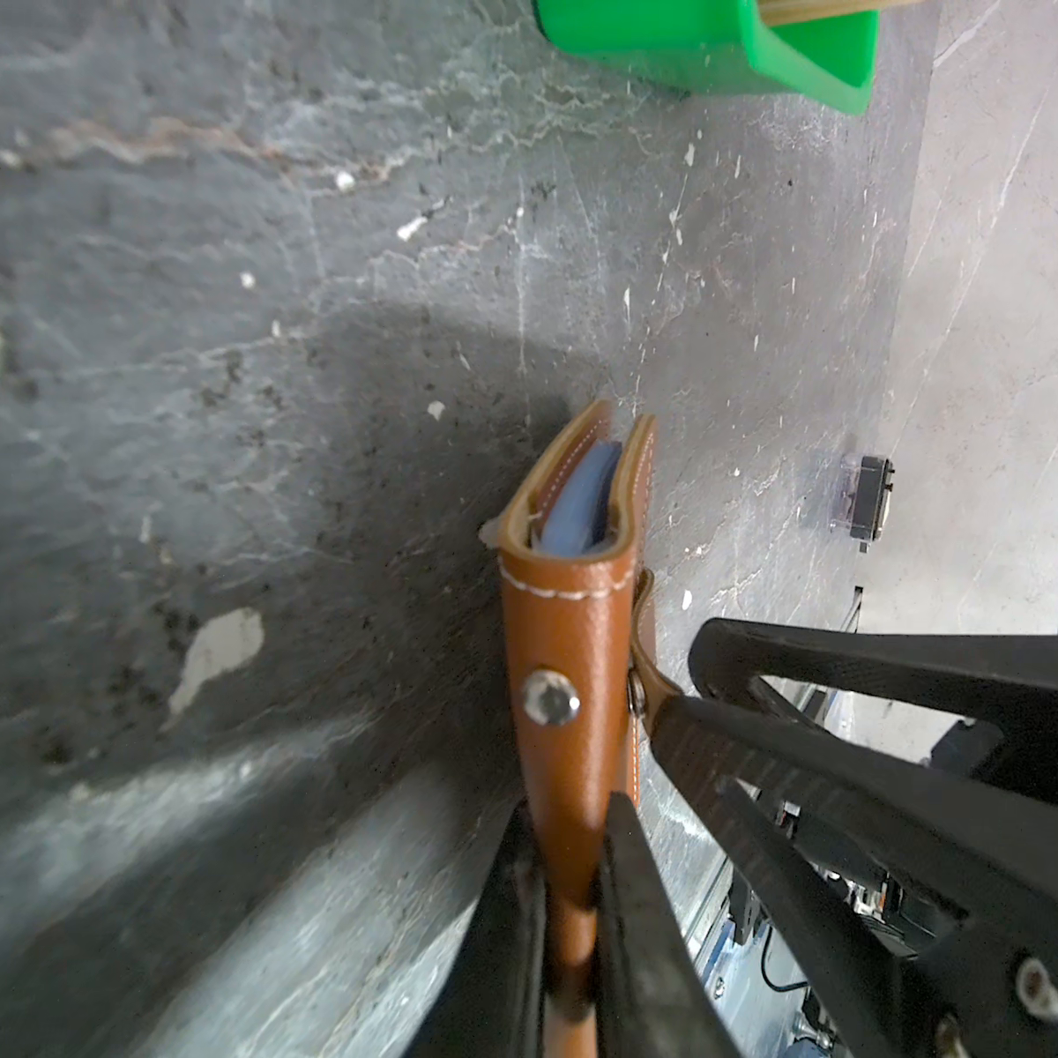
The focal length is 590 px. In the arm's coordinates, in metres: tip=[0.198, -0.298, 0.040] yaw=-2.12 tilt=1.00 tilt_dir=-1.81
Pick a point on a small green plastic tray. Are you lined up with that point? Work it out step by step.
Small green plastic tray: pixel (701, 46)
Spot straight below the gripper: (430, 771)
Error right in the picture ≈ 0.028 m
Error up in the picture ≈ 0.115 m
Picture right, in the arm's axes = (cos(yaw), sin(yaw)) = (cos(-2.12), sin(-2.12)) = (-0.522, -0.853)
Picture up, in the arm's axes = (-sin(yaw), cos(yaw)) = (0.853, -0.522)
Move = error right × picture right + error up × picture up = 0.028 × (-0.522, -0.853) + 0.115 × (0.853, -0.522) = (0.083, -0.084) m
Goal = tip + move = (0.198, -0.298) + (0.083, -0.084) = (0.281, -0.382) m
Length of the move = √(0.083² + (-0.084)²) = 0.118 m
Lined up (within 0.02 m)? 0.118 ≥ 0.02, so no
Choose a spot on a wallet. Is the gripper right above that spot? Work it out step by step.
Wallet: pixel (571, 523)
Spot straight below the gripper: (430, 771)
Error right in the picture ≈ -0.001 m
Error up in the picture ≈ 0.049 m
Picture right, in the arm's axes = (cos(yaw), sin(yaw)) = (cos(-2.12), sin(-2.12)) = (-0.522, -0.853)
Picture up, in the arm's axes = (-sin(yaw), cos(yaw)) = (0.853, -0.522)
Move = error right × picture right + error up × picture up = -0.001 × (-0.522, -0.853) + 0.049 × (0.853, -0.522) = (0.042, -0.025) m
Goal = tip + move = (0.198, -0.298) + (0.042, -0.025) = (0.240, -0.323) m
Length of the move = √(0.042² + (-0.025)²) = 0.049 m
Lined up (within 0.02 m)? 0.049 ≥ 0.02, so no
